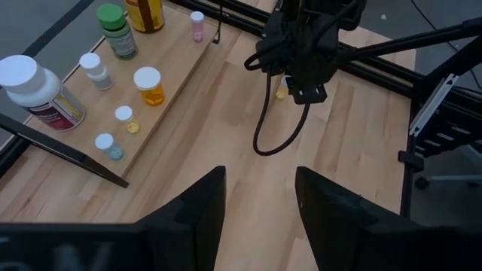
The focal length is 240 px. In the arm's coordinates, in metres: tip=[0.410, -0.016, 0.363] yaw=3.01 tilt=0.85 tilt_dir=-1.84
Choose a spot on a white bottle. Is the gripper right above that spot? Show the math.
White bottle: at (38, 91)
Going straight down, the gripper lands at: (217, 246)
Offset right in the picture ≈ -0.270 m
Offset up in the picture ≈ 0.183 m
Picture right, in the arm's axes = (cos(yaw), sin(yaw)) = (cos(3.01), sin(3.01)) = (-0.991, 0.131)
Picture up, in the arm's axes = (-sin(yaw), cos(yaw)) = (-0.131, -0.991)
Move = offset right × picture right + offset up × picture up = -0.270 × (-0.991, 0.131) + 0.183 × (-0.131, -0.991) = (0.244, -0.217) m
Goal = tip + move = (0.410, -0.016) + (0.244, -0.217) = (0.654, -0.233) m
Distance to move = √(0.244² + (-0.217)²) = 0.327 m
Lined up (within 0.02 m)? 0.327 ≥ 0.02, so no
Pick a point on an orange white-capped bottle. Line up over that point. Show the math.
Orange white-capped bottle: at (147, 74)
Going straight down, the gripper lands at: (217, 246)
Offset right in the picture ≈ -0.140 m
Offset up in the picture ≈ 0.261 m
Picture right, in the arm's axes = (cos(yaw), sin(yaw)) = (cos(3.01), sin(3.01)) = (-0.991, 0.131)
Picture up, in the arm's axes = (-sin(yaw), cos(yaw)) = (-0.131, -0.991)
Move = offset right × picture right + offset up × picture up = -0.140 × (-0.991, 0.131) + 0.261 × (-0.131, -0.991) = (0.105, -0.277) m
Goal = tip + move = (0.410, -0.016) + (0.105, -0.277) = (0.515, -0.293) m
Distance to move = √(0.105² + (-0.277)²) = 0.296 m
Lined up before moving (within 0.02 m)? 0.296 ≥ 0.02, so no
